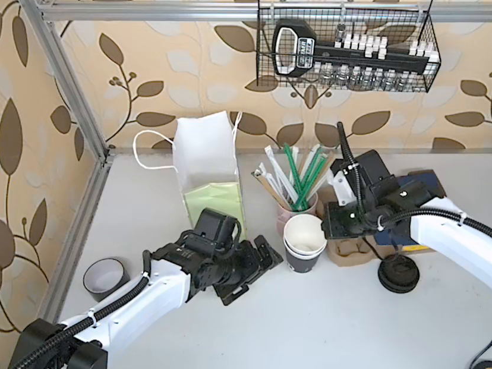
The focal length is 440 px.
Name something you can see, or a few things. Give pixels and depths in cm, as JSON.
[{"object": "black plastic cup lid", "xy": [397, 273], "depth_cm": 96.3}, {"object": "white wrapped straw", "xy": [284, 178], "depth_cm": 98.0}, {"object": "black tool in basket", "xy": [296, 53], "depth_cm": 86.1}]
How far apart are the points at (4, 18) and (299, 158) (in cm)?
65.2
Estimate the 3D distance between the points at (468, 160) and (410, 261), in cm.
42.3
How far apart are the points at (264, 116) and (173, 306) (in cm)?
69.3
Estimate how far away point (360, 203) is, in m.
0.732
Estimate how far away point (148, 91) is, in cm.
111.4
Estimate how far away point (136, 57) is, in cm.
104.6
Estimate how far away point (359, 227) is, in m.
0.746
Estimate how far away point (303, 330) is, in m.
0.902
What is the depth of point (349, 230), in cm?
77.2
